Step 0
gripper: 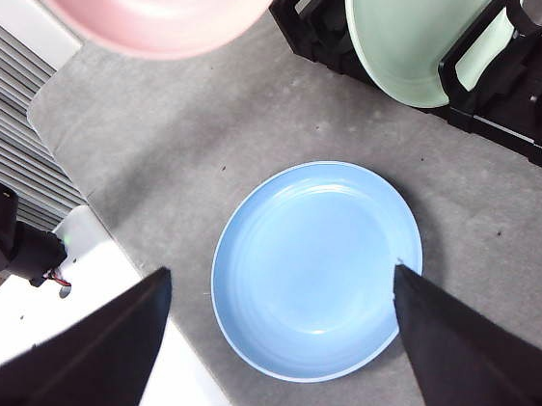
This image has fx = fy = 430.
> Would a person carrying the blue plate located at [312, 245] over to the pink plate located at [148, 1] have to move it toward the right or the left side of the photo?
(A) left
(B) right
A
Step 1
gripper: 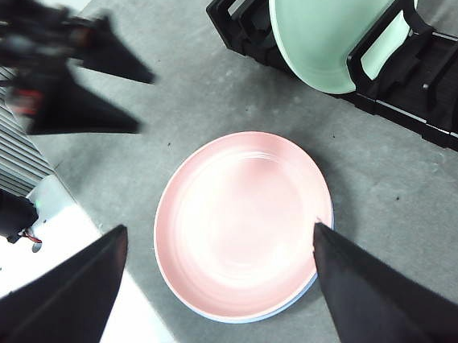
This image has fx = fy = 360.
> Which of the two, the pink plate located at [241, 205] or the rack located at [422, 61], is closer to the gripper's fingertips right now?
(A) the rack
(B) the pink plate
B
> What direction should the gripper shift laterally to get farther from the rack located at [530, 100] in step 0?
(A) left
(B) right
A
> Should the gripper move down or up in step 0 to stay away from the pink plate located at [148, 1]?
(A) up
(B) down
B
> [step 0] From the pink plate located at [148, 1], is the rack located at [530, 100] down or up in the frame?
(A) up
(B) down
B
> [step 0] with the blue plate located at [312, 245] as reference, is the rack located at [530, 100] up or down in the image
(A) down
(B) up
B
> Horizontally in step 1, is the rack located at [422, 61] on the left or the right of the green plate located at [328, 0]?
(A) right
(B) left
A
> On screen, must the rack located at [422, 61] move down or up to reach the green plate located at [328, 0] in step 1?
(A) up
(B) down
A
